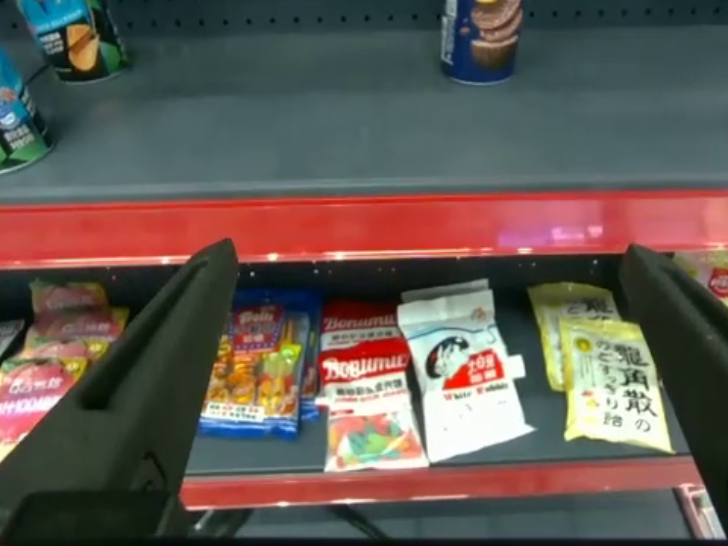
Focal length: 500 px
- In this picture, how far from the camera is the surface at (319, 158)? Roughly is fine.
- 346 millimetres.
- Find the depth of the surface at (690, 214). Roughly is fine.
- 306 millimetres.
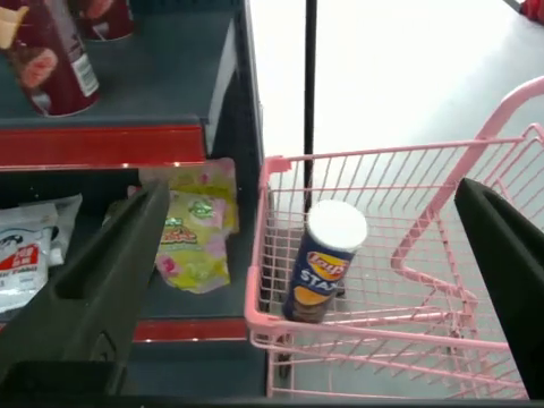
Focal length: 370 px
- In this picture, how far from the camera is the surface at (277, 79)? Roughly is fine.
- 2053 millimetres.
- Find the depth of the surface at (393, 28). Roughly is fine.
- 2539 millimetres.
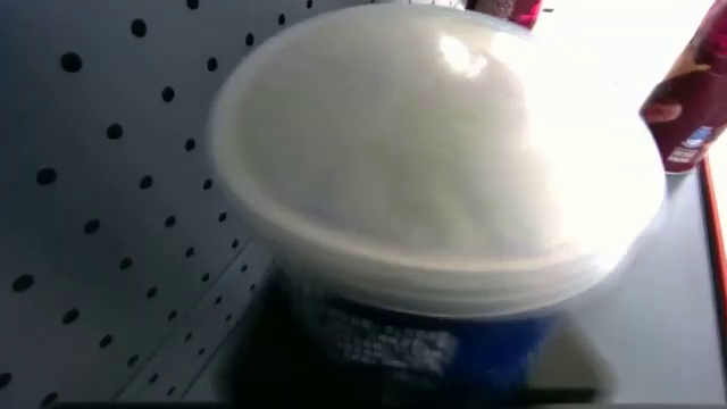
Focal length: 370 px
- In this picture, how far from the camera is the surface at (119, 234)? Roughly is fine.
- 150 millimetres.
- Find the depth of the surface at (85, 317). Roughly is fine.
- 149 millimetres.
